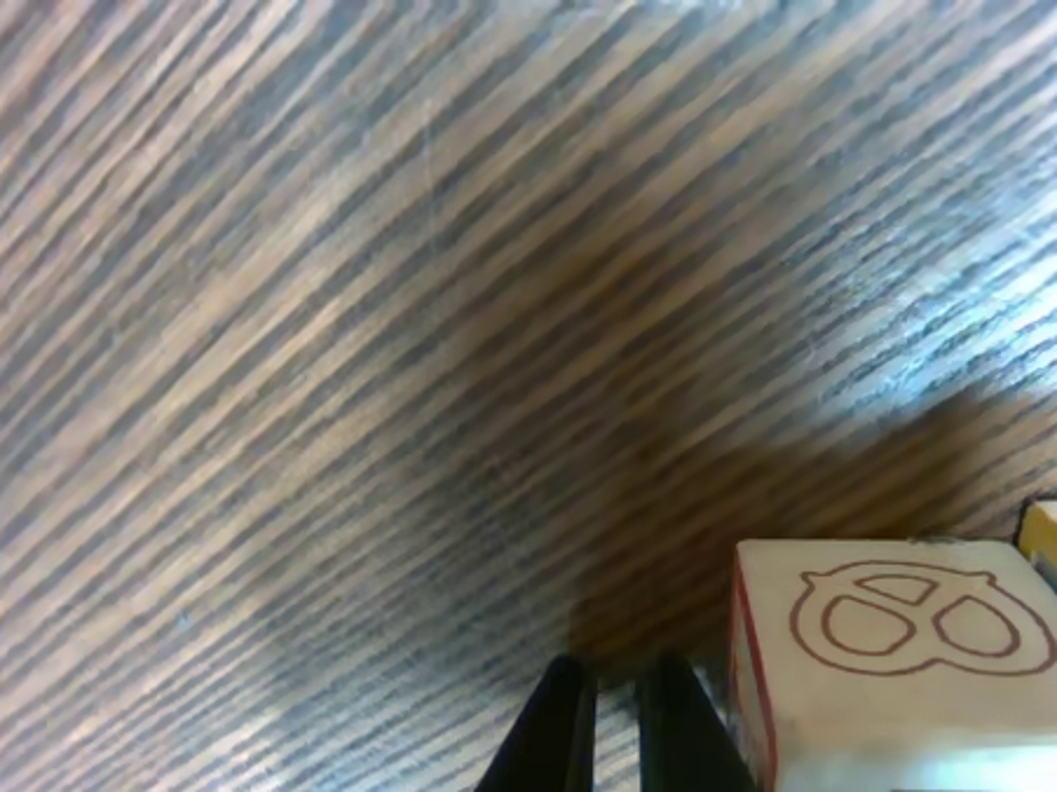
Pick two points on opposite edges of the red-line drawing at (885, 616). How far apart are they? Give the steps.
Real size ≈ 2.3 cm
Endpoints: (790, 615), (1041, 620)
Apparent size = √((1041 - 790)² + (620 - 615)²) = 251 px
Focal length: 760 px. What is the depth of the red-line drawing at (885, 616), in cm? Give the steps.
Depth = focal length · real size / apparent size = 760 · 2.3 / 251 = 7.0 cm
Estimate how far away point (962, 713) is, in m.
0.06
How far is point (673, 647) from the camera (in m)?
0.09
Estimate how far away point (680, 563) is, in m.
0.09
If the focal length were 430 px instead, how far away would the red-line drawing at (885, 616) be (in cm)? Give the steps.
Depth = focal length · real size / apparent size = 430 · 2.3 / 251 = 3.9 cm
